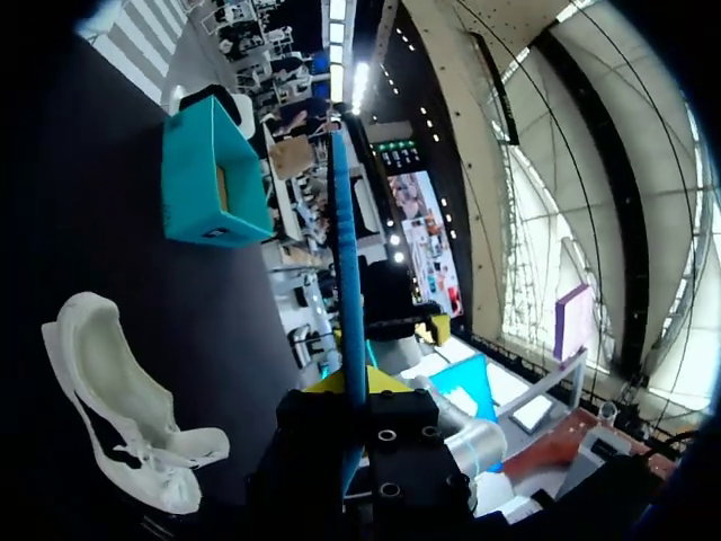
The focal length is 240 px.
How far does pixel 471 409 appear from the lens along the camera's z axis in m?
1.271

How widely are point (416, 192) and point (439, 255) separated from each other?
1950 millimetres

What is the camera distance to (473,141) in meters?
4.818

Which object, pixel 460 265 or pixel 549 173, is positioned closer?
pixel 549 173

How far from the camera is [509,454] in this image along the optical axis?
64.23 inches

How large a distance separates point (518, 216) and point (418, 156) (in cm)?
345.6

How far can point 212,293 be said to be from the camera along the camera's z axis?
492 millimetres

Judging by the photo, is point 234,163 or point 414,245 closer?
point 234,163

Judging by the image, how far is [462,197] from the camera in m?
5.754

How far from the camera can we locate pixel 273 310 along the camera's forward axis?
3.069 feet

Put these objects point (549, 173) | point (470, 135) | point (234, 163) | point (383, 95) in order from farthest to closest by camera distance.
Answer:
point (383, 95) > point (470, 135) > point (549, 173) > point (234, 163)

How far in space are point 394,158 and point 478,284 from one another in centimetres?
435.4

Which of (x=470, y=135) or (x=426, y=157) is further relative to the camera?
(x=426, y=157)

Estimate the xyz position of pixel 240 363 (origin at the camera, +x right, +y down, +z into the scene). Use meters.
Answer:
(-0.301, 0.223, 0.527)

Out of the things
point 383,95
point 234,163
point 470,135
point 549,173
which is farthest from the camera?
point 383,95

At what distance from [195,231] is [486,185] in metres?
6.350

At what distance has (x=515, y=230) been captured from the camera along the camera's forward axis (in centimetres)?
479.8

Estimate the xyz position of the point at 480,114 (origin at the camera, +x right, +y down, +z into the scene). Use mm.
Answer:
(3002, -3981, 4292)

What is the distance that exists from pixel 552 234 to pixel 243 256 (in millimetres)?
5587

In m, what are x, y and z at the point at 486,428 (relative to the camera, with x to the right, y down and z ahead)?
(0.275, 0.328, 0.381)

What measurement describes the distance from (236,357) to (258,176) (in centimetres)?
56.6

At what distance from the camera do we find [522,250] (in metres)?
4.723

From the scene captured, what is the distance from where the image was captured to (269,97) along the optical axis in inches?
158.32
